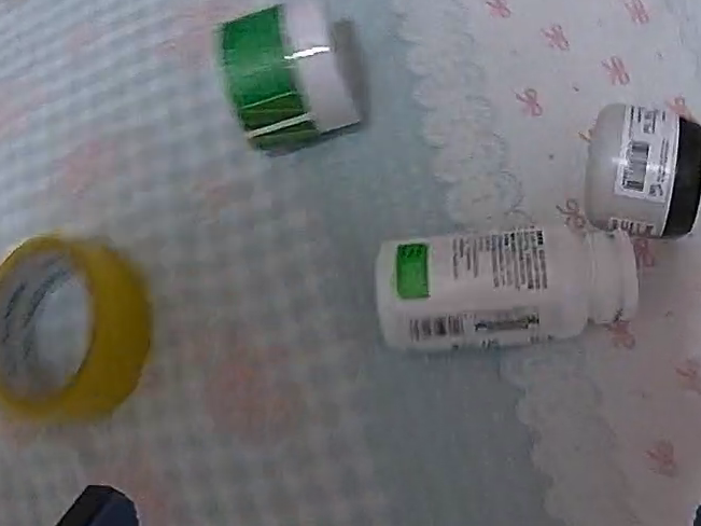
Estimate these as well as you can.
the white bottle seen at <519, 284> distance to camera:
26.0 centimeters
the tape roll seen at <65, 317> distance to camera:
34.4 centimeters
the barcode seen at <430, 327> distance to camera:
27.1 centimeters
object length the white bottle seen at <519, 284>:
10.7 centimeters
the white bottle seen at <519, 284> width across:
4.7 centimeters
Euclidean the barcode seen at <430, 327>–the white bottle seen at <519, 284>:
4.0 centimeters
